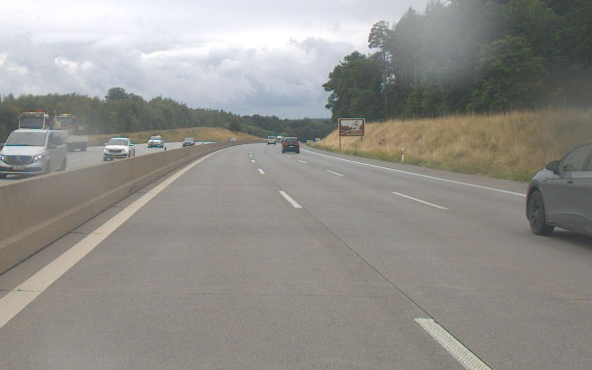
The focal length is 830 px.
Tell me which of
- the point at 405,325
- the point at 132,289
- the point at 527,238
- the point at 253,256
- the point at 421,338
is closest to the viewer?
the point at 421,338

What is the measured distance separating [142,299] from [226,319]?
44.1 inches

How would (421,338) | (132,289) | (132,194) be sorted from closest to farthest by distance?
(421,338) → (132,289) → (132,194)

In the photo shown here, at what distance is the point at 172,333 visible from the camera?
6555mm

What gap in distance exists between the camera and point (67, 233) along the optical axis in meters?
12.7

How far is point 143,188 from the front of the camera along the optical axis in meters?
24.4

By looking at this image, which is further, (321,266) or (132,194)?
(132,194)

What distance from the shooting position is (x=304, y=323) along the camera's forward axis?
7.06 m

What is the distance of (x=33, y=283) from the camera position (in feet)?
28.4

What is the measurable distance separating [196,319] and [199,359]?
1234 mm

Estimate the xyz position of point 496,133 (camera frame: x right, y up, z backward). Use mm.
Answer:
(13914, 3425, -58599)

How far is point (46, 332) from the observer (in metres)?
6.57

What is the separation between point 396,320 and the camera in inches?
286

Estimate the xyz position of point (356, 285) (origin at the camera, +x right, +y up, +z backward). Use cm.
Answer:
(64, -102, -895)

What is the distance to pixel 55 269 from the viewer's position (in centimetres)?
954

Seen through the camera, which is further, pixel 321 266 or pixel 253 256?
pixel 253 256

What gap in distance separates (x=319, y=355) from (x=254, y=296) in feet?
7.21

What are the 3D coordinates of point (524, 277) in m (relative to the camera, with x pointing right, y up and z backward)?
(2.63, -1.01, -9.81)

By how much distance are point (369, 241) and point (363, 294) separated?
4.45 metres

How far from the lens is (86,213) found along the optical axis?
14.6 meters

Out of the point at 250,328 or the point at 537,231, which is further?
the point at 537,231

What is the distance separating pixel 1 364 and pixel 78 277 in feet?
11.4

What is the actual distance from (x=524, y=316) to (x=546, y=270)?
9.61 feet
